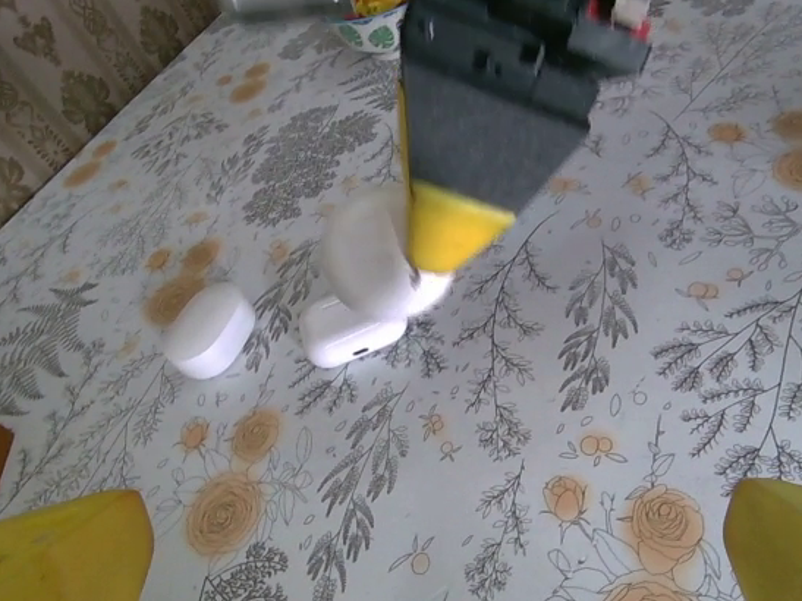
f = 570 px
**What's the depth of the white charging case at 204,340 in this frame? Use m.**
0.321 m

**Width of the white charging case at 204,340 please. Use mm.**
54 mm

